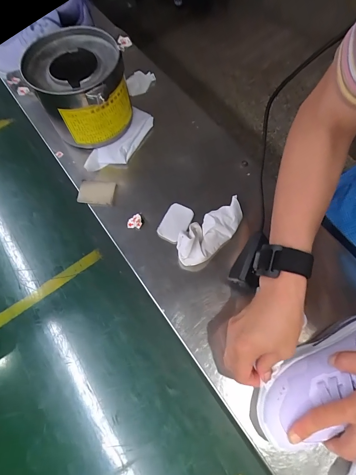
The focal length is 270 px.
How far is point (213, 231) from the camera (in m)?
0.37
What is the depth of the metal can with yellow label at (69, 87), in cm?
43.8
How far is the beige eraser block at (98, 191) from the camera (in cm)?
43.4
